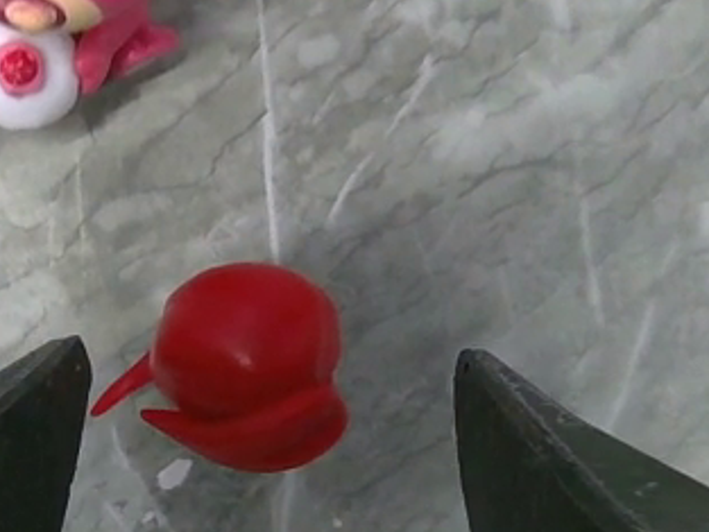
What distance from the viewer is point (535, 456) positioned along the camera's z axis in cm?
9.9

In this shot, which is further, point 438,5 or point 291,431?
point 438,5

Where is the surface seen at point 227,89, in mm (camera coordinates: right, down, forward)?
(-28, -39, 193)

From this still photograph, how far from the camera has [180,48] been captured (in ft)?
0.626

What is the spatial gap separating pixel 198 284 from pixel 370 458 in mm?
68

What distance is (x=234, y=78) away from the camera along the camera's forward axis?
0.636 ft

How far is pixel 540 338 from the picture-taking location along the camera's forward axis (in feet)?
0.697

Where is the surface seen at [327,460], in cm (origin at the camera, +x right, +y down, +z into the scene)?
(-0.6, 4.3, 19.8)

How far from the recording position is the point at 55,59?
0.525ft

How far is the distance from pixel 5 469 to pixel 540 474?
2.57 inches

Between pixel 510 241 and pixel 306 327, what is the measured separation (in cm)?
7.5

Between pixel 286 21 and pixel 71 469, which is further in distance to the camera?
pixel 286 21

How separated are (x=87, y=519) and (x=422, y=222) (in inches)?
3.86

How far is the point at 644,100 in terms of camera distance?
0.221 m

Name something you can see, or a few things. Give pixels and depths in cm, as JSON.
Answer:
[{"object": "red toy", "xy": [243, 358], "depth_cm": 14.7}, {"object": "table", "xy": [669, 123], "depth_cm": 22.3}]

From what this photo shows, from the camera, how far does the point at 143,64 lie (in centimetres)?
18.8

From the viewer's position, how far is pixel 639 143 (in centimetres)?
22.0

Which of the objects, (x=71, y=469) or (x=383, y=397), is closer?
(x=71, y=469)
